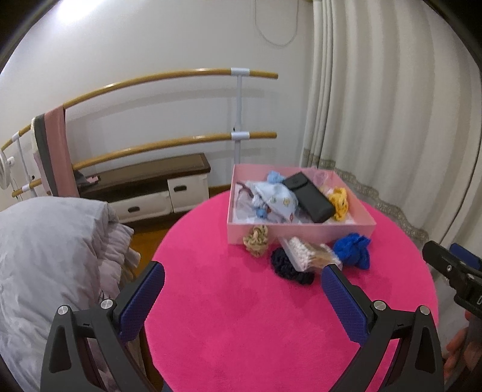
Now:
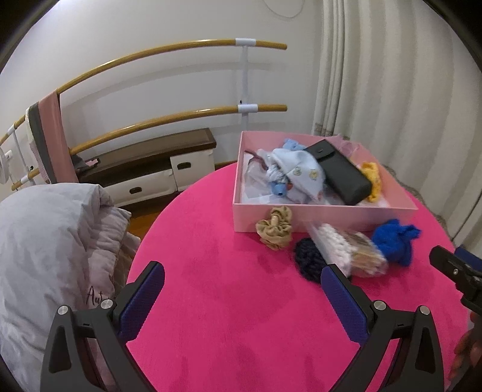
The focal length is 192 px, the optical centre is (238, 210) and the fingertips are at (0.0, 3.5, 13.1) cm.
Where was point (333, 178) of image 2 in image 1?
[304, 203]
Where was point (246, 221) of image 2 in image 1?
[236, 236]
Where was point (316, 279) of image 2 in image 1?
[287, 276]
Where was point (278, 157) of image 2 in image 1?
[260, 189]
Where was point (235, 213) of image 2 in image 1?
[228, 230]
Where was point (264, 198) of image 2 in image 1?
[250, 219]
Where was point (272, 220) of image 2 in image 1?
[254, 234]
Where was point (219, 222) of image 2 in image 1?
[214, 236]
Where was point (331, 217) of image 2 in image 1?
[300, 233]
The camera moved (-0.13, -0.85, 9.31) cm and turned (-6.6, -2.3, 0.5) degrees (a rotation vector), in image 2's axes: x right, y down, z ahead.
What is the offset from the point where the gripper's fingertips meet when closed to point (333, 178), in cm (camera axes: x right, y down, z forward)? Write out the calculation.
Match in image 1: (304, 203)
Lens distortion: too large to triangulate
Depth by eye ≈ 25.9 cm
Right of the camera ≈ 14.2 cm
Down from the camera ≈ -4.8 cm
From the fingertips = (right, down, depth) - fingertips = (14.2, -4.8, 25.9) - (0.0, 3.5, 13.1) = (14.2, -8.3, 12.8) cm
Between the fingers? no
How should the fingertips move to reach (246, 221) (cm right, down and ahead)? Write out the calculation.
Match in image 1: (236, 236)
Lens distortion: small
Without the rotation = (236, 236) rotated by (6.6, 2.3, -0.5) degrees = (244, 214)
Disparity in y = 214 - 221 = -7 px, too small to triangulate
Depth by eye ≈ 24.7 cm
Right of the camera = (x - centre x) · depth / focal length = (246 - 238) · 24.7 / 192 = 1.0 cm
Down from the camera = (y - centre y) · depth / focal length = (221 - 210) · 24.7 / 192 = 1.4 cm
From the fingertips = (right, down, depth) - fingertips = (1.0, 1.4, 24.7) - (0.0, 3.5, 13.1) = (1.0, -2.1, 11.6) cm
Between the fingers? no
